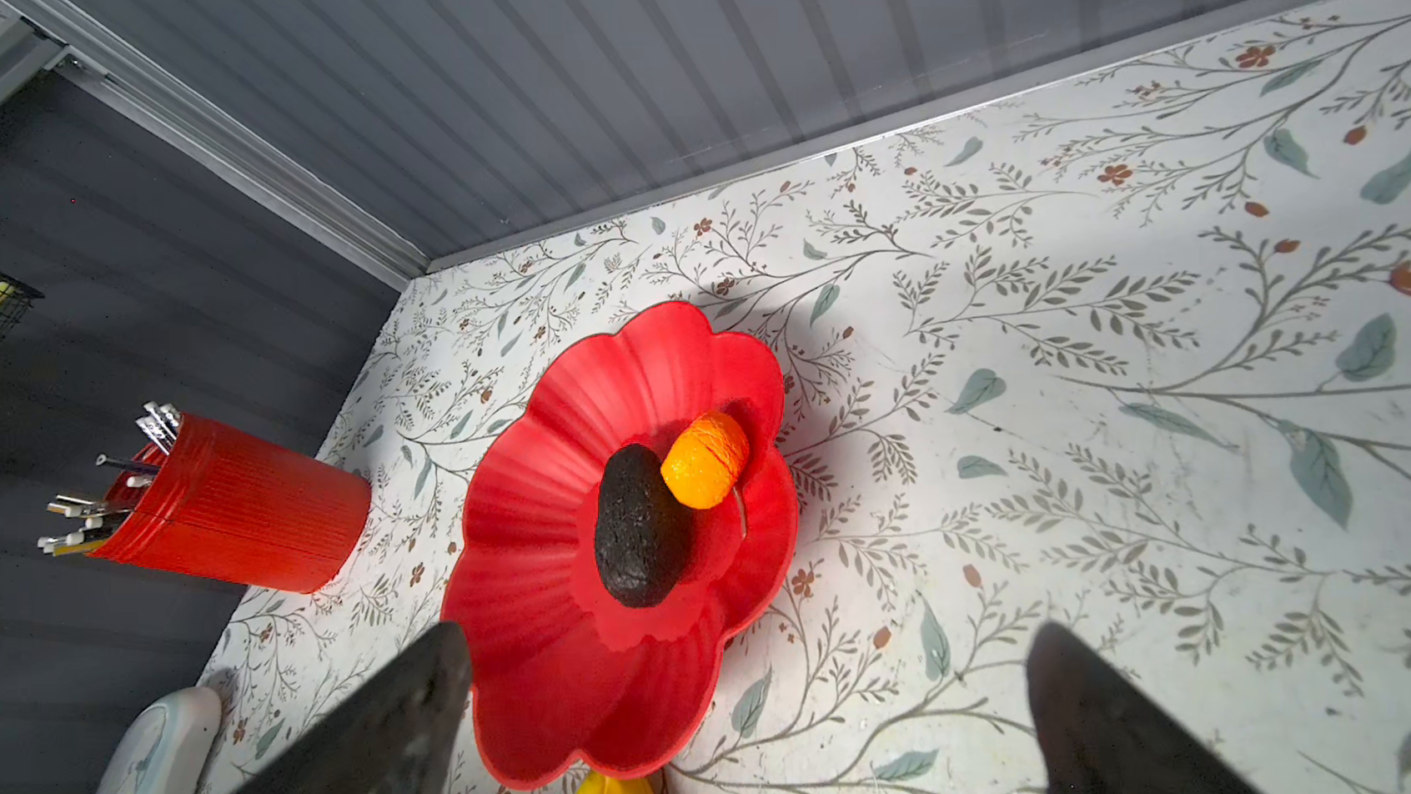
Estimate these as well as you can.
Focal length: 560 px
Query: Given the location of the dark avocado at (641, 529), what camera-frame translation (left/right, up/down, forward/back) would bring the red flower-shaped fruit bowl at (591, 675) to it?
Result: right by 1.2 inches, up by 3.3 inches, back by 0.6 inches
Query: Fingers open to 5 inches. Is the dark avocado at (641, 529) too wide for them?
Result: nope
